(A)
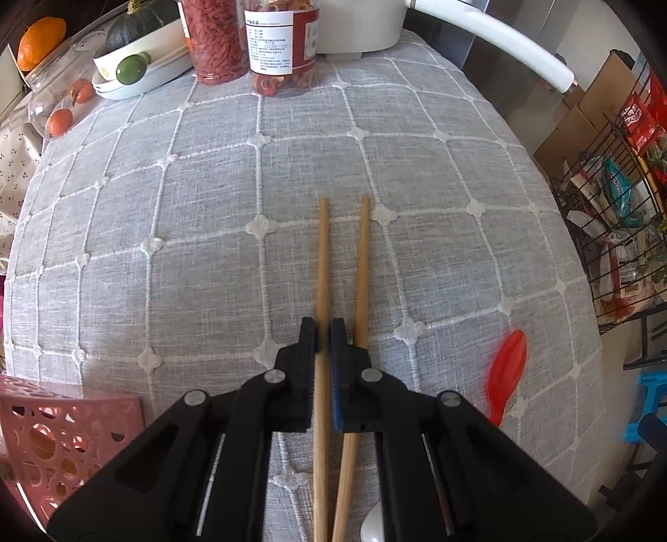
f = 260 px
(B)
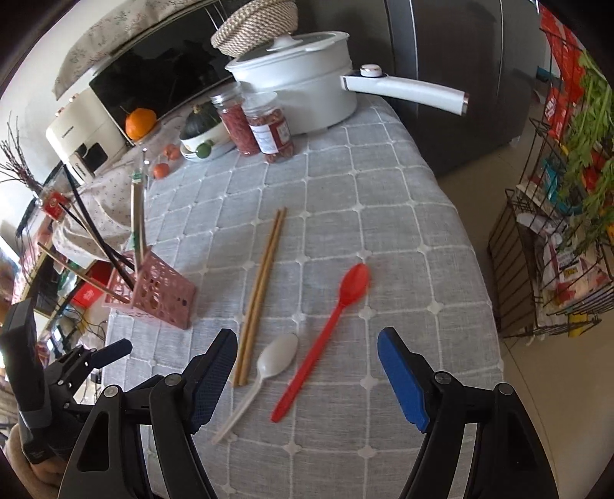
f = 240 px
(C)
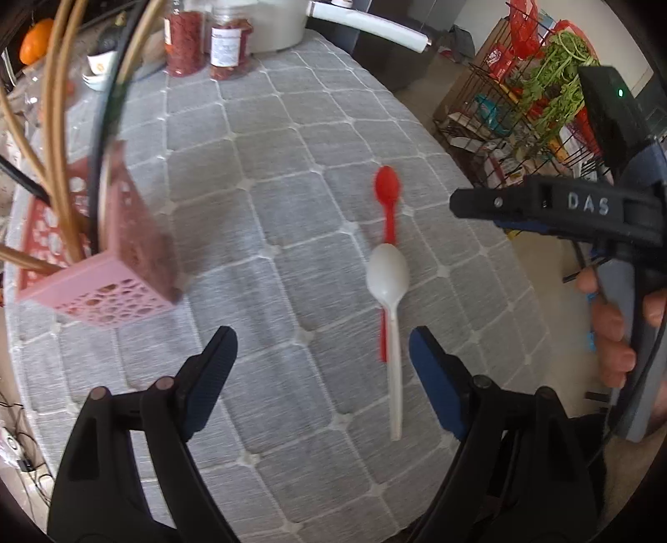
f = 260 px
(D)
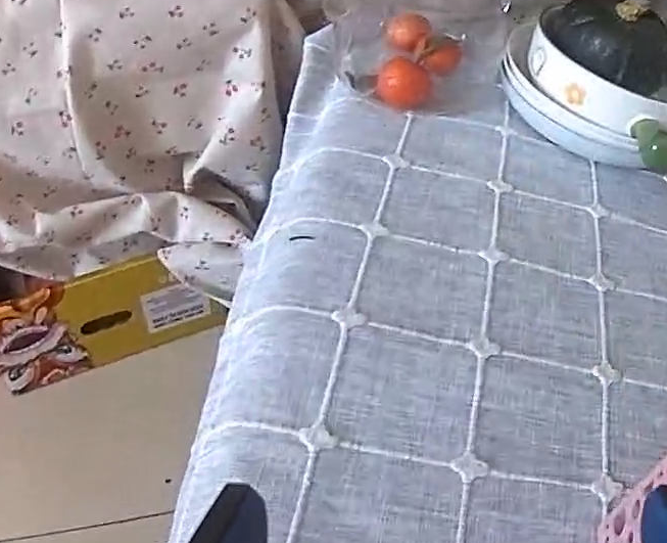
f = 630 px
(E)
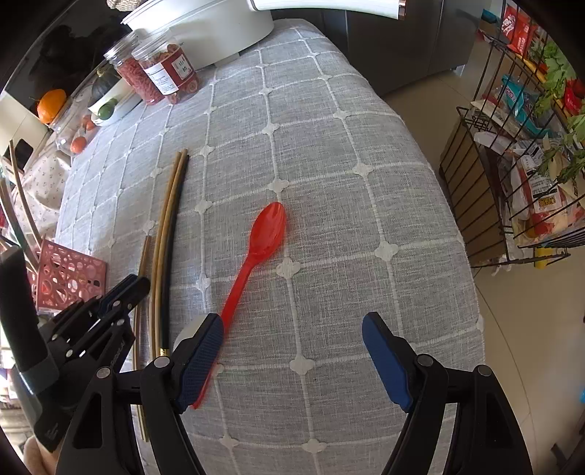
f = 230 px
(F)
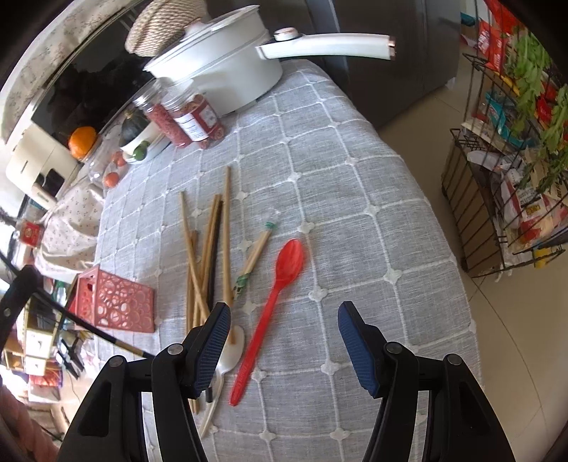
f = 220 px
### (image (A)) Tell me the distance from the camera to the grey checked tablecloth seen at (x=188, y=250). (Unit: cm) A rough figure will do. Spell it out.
thirteen centimetres

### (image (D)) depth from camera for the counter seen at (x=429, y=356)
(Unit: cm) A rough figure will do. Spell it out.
thirty-two centimetres

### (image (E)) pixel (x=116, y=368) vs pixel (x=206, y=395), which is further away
pixel (x=206, y=395)

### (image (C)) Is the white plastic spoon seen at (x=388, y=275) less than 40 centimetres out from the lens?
yep

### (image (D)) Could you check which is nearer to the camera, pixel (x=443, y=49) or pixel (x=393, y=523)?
pixel (x=393, y=523)

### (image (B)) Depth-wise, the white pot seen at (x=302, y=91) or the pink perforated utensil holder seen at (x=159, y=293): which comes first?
the pink perforated utensil holder

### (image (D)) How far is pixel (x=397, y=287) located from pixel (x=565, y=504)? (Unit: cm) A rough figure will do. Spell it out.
fifteen centimetres

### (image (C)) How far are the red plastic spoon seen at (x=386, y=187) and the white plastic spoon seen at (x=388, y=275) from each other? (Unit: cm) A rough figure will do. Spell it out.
ten centimetres

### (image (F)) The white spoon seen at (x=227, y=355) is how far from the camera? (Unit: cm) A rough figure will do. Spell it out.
nineteen centimetres

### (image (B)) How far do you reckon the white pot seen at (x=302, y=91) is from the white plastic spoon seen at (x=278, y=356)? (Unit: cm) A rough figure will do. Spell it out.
thirty-eight centimetres

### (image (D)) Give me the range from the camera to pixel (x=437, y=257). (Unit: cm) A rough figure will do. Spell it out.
thirty-six centimetres

